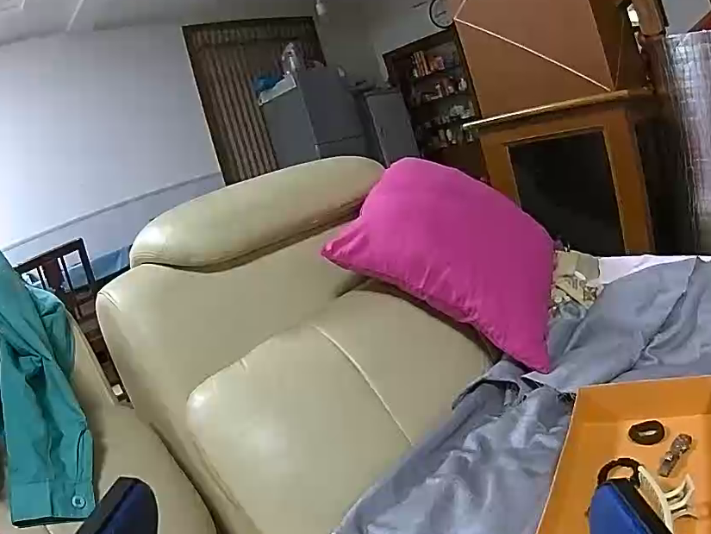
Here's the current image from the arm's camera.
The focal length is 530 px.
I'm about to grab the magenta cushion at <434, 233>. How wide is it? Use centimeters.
36.1 centimeters
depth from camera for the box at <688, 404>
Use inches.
23.8 inches
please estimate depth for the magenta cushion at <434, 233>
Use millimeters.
810 millimeters
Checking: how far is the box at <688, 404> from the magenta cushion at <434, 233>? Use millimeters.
454 millimeters
